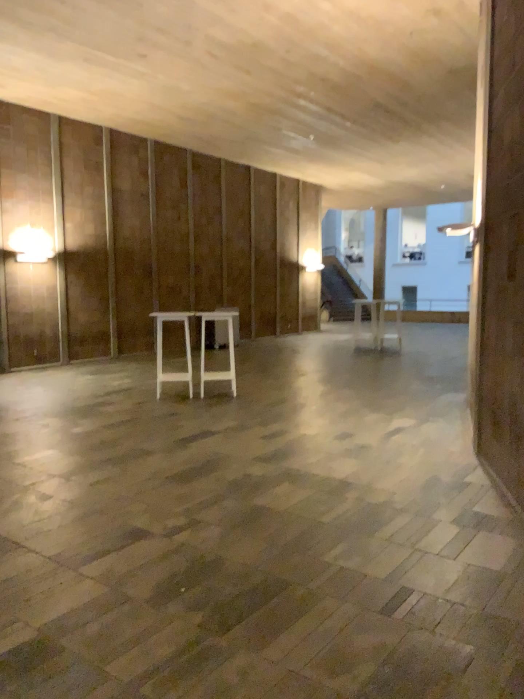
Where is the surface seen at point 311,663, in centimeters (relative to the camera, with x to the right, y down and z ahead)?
(20, 131, 242)

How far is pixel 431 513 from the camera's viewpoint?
12.9 ft

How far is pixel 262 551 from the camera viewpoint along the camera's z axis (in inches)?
134

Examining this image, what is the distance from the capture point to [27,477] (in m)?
4.70

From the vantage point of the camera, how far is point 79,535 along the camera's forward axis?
3639mm

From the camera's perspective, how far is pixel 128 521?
151 inches

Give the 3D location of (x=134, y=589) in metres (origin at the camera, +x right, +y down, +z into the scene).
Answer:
(-0.66, 1.24, 2.99)

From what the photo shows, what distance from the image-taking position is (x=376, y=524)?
378 centimetres

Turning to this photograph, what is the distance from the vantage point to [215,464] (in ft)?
16.4

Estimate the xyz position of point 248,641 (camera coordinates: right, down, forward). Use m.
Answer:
(-0.06, 1.29, 2.57)

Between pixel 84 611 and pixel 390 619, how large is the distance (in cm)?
145

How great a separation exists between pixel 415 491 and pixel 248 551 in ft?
4.97

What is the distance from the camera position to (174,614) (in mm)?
2777

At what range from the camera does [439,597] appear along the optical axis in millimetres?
2912
